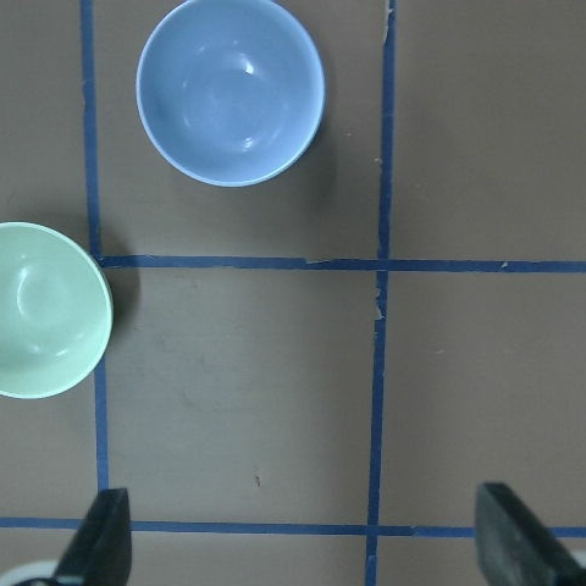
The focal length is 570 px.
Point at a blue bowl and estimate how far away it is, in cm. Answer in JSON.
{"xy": [230, 89], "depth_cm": 44.5}
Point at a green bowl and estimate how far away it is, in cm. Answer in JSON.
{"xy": [23, 309], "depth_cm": 46.9}
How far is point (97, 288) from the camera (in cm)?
45.3
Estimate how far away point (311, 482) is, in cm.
49.9
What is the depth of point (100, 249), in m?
0.47
